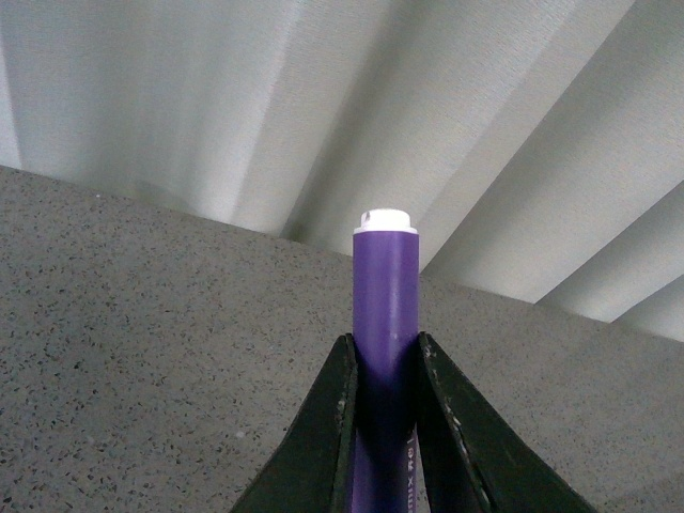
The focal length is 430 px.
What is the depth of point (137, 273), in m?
0.286
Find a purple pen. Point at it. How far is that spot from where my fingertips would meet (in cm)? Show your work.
Where the fingertips would meet: pixel (379, 352), depth ~ 10.2 cm
Purple pen: pixel (386, 239), depth ~ 9.3 cm
Ahead = object depth - fingertip depth = 9.3 - 10.2 = -0.9 cm
Right of the fingertips ~ 0.1 cm
Down from the fingertips ~ -2.6 cm
Straight-line distance = sqrt(ahead**2 + right**2 + down**2) = sqrt((-0.9)**2 + 0.1**2 + (-2.6)**2) = 2.8 cm
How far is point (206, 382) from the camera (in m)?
0.252
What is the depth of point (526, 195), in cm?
40.6
